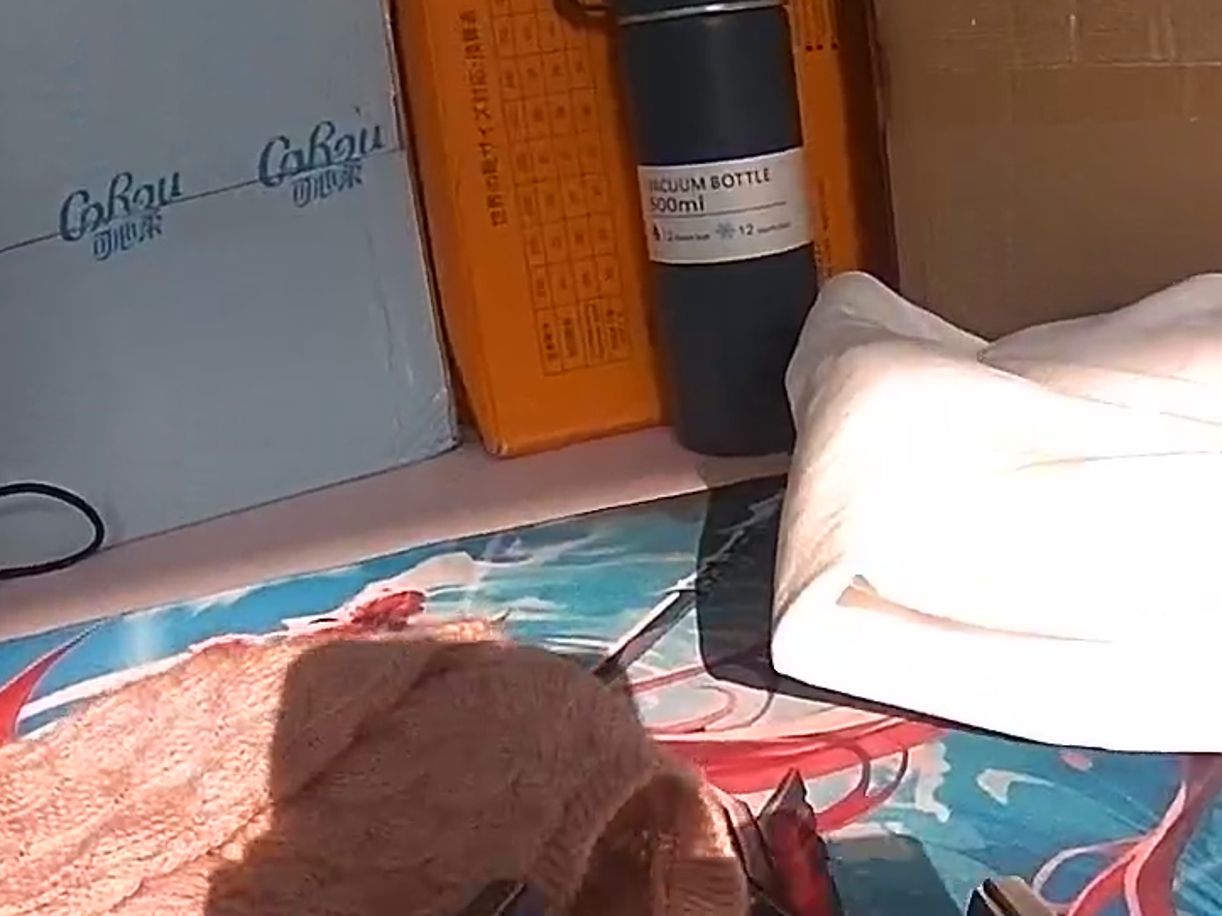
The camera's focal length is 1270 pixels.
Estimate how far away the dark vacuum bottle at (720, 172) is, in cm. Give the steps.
Real size ≈ 6.3 cm
Edge pixels: (640, 184), (804, 160)
Size in the image = √((804 − 640)² + (184 − 160)²) = 166 px
Distance from the camera = focal length × real size / size in the image = 1270 × 6.3 / 166 = 48.2 cm
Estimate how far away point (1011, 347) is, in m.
0.415
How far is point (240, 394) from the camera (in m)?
0.496
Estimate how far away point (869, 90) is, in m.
0.511
